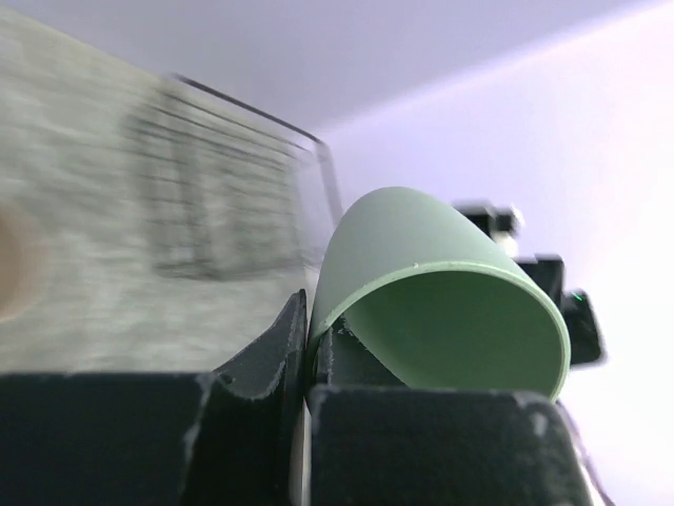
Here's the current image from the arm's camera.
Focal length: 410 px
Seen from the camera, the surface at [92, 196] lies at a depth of 47.3 centimetres.
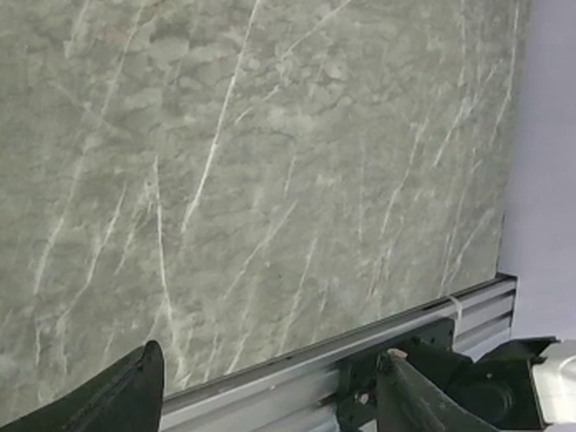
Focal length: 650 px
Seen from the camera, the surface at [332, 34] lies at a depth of 47.6 centimetres.
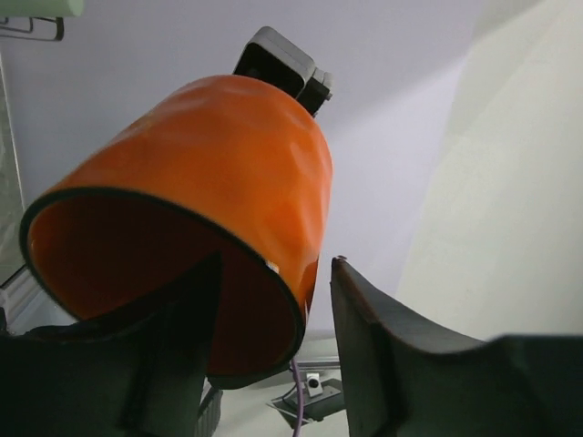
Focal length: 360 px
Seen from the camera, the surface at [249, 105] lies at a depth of 12.1 centimetres.
